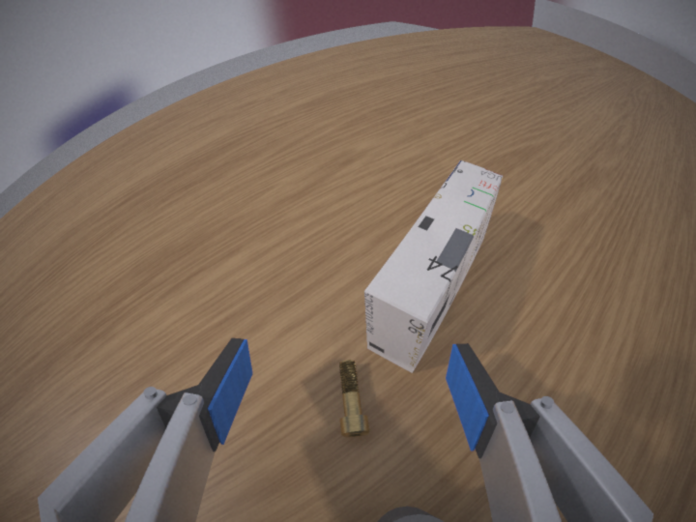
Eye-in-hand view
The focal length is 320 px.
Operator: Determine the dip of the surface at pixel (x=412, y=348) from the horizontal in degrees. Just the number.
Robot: 90
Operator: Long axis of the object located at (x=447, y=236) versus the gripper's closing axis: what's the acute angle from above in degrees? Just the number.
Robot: 57
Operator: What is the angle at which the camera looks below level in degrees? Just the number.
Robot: 50
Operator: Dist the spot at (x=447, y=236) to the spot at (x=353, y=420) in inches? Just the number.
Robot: 3
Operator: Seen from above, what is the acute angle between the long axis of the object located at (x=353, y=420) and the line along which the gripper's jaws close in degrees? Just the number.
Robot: 82
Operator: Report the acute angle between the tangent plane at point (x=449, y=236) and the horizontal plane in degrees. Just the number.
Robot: 0
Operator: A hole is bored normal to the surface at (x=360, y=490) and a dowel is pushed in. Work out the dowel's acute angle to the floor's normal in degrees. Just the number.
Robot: 0
